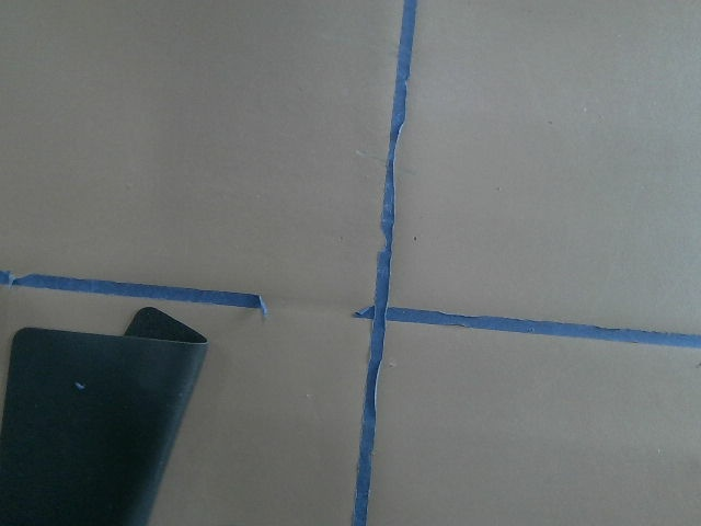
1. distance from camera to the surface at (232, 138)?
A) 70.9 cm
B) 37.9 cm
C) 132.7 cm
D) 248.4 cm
B) 37.9 cm
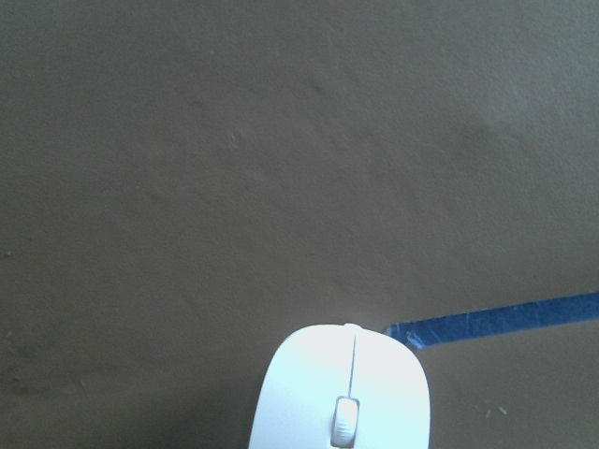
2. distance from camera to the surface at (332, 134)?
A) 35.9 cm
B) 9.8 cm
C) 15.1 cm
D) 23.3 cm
C) 15.1 cm
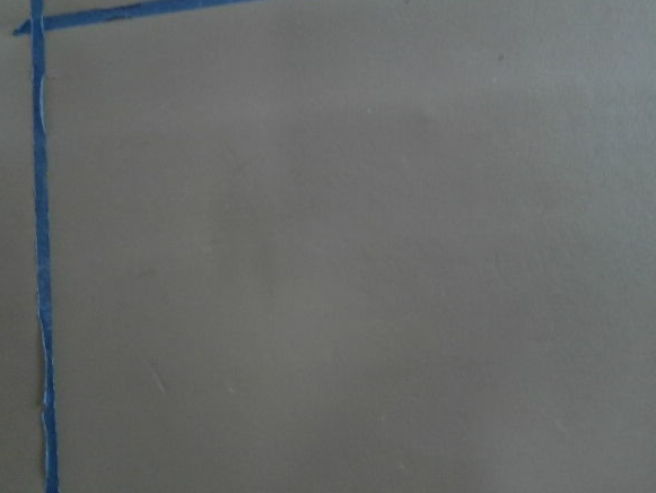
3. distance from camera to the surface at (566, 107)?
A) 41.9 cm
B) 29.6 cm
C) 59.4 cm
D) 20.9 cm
B) 29.6 cm
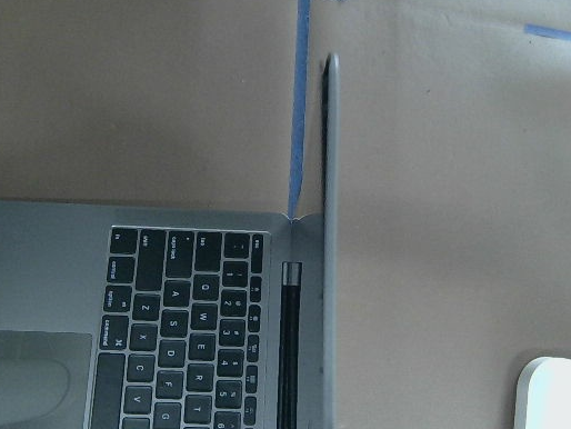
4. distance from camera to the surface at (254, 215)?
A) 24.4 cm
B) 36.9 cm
B) 36.9 cm
